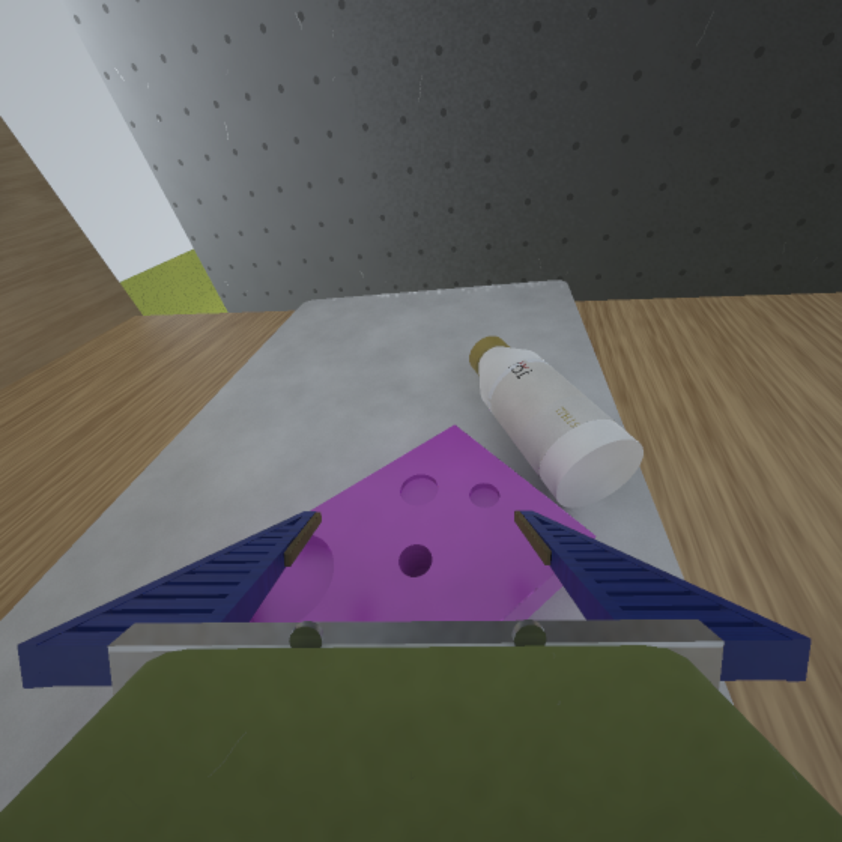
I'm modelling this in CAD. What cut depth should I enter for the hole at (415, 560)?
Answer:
23 mm
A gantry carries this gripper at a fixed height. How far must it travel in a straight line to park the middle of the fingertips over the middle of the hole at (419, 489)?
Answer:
36 mm
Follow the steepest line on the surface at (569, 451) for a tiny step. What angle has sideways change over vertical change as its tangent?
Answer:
49 deg
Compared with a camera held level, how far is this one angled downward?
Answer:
41 deg
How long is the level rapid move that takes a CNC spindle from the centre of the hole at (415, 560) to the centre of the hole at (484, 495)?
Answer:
44 mm
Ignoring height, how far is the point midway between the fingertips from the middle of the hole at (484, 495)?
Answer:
40 mm
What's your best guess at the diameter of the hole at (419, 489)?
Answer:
19 mm
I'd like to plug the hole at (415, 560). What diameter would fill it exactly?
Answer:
14 mm
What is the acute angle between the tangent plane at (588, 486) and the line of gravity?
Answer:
0 deg
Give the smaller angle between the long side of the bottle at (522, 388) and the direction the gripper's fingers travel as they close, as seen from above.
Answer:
74 deg
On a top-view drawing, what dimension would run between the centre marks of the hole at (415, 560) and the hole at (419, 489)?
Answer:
37 mm
